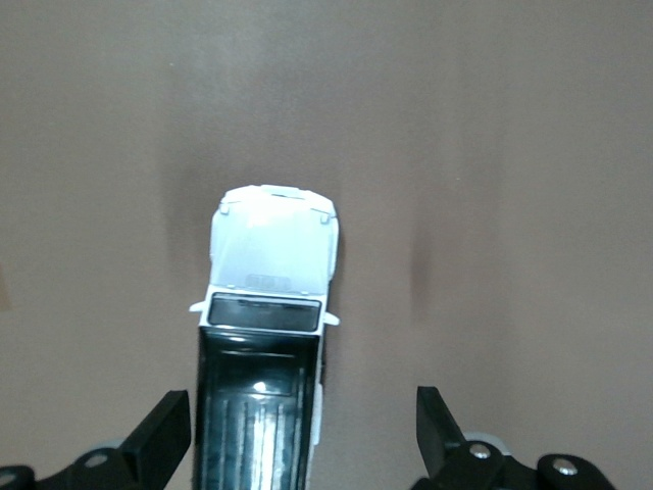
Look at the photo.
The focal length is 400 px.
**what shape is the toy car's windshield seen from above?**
It's roughly a wide, short rectangle.

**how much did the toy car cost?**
Can't tell the price from a photo.

**how far is the hand from the white jeep toy at <267, 348> at the finger tips
(Unit: cm) Answer in JSON.**
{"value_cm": 4.5}

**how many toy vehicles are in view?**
There is one toy vehicle in view.

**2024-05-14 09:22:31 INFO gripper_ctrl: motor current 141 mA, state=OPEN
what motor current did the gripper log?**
141 mA

